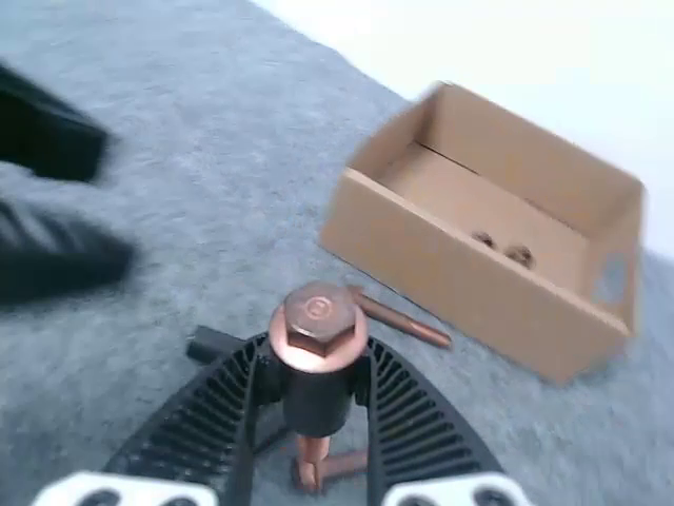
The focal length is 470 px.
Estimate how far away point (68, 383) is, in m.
0.230
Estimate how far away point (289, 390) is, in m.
0.116
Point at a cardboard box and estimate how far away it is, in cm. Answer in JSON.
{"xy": [457, 168], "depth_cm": 44.1}
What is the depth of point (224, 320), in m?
0.275
